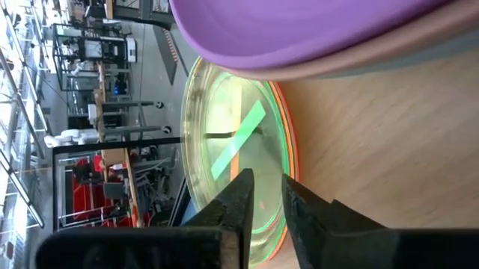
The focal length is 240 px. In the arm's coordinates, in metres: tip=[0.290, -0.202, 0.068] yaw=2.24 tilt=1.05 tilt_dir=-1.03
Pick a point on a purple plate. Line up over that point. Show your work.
Purple plate: pixel (228, 26)
Going straight down, the gripper lands at: (314, 164)
Gap right in the image ≈ -0.010 m
Gap up in the image ≈ 0.064 m
Image right, in the arm's axes = (cos(yaw), sin(yaw)) = (cos(2.24), sin(2.24)) = (-0.620, 0.784)
Image up, in the arm's axes = (-sin(yaw), cos(yaw)) = (-0.784, -0.620)
Move = gap right * image right + gap up * image up = -0.010 * (-0.620, 0.784) + 0.064 * (-0.784, -0.620) = (-0.044, -0.048) m
Target = tip + move = (0.290, -0.202) + (-0.044, -0.048) = (0.246, -0.250) m
Length of the move = sqrt((-0.044)^2 + (-0.048)^2) = 0.065 m
Lined up to begin with (within 0.02 m)? 0.065 >= 0.02, so no
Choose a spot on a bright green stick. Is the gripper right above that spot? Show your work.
Bright green stick: pixel (255, 116)
Going straight down, the gripper lands at: (314, 164)
Gap right in the image ≈ -0.047 m
Gap up in the image ≈ 0.019 m
Image right, in the arm's axes = (cos(yaw), sin(yaw)) = (cos(2.24), sin(2.24)) = (-0.620, 0.784)
Image up, in the arm's axes = (-sin(yaw), cos(yaw)) = (-0.784, -0.620)
Move = gap right * image right + gap up * image up = -0.047 * (-0.620, 0.784) + 0.019 * (-0.784, -0.620) = (0.014, -0.049) m
Target = tip + move = (0.290, -0.202) + (0.014, -0.049) = (0.304, -0.251) m
Length of the move = sqrt(0.014^2 + (-0.049)^2) = 0.051 m
Lined up (within 0.02 m)? 0.051 >= 0.02, so no
